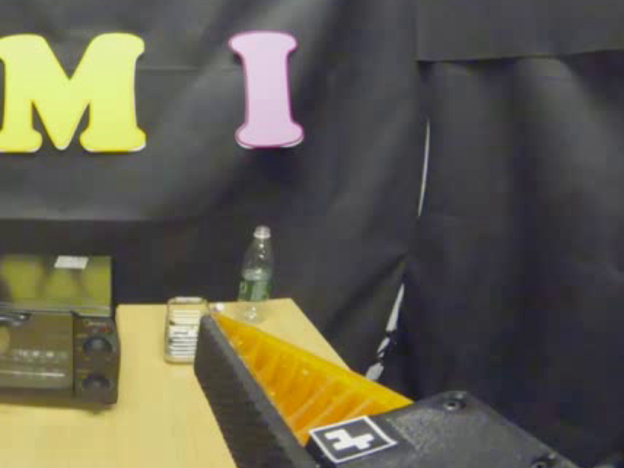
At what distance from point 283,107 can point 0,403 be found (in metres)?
0.91

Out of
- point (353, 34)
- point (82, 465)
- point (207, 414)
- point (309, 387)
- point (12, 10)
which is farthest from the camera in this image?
point (353, 34)

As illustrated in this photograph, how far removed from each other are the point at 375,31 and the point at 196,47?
1.631 feet

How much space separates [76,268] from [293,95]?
69.3 centimetres

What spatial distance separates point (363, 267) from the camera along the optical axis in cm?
128.5

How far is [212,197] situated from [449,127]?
647 mm

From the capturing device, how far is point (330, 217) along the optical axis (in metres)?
1.21

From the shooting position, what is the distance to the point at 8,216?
2.851ft

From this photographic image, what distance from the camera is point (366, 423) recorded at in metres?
0.10

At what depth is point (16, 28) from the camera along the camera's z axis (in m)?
0.78

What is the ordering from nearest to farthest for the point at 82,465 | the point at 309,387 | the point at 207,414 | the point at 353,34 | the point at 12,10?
the point at 309,387, the point at 82,465, the point at 207,414, the point at 12,10, the point at 353,34

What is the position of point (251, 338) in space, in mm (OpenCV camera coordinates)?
(-16, 36, 141)

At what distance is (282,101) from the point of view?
3.523ft

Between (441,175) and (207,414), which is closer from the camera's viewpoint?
(207,414)

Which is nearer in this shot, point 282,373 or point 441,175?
point 282,373

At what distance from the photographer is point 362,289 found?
1.30 m

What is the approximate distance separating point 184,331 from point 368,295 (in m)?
0.66

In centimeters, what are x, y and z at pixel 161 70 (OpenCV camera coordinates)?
(-32.8, -42.3, 96.0)

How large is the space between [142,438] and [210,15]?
99.1 cm

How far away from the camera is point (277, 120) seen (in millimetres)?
1079

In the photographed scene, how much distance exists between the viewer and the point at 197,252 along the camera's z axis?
1093mm

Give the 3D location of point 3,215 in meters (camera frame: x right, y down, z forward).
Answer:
(-0.672, -0.031, 0.863)

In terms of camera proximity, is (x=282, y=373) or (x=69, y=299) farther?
(x=69, y=299)
